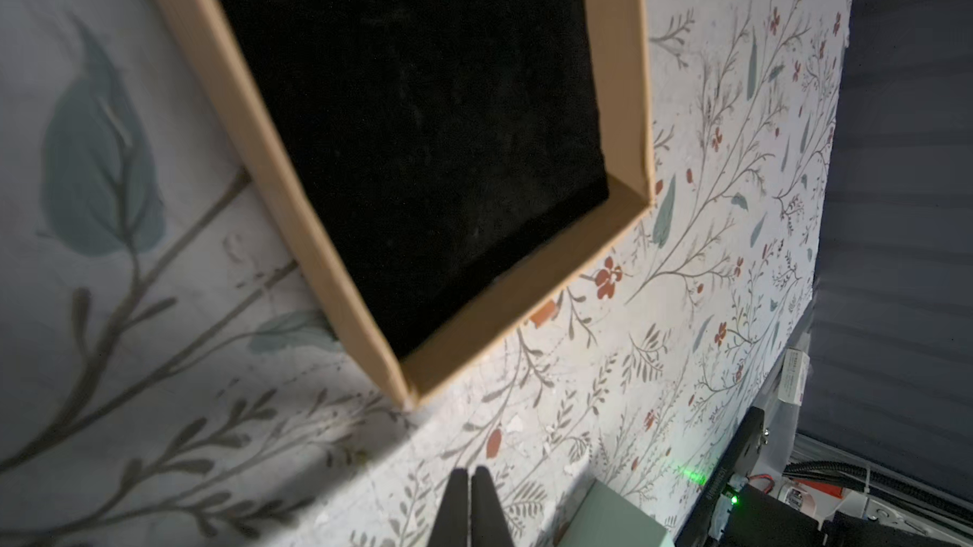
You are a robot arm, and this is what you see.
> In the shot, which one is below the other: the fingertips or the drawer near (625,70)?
the fingertips
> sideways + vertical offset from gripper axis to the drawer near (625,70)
right by 3.9 cm and up by 9.1 cm
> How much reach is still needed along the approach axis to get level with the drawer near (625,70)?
4.0 cm
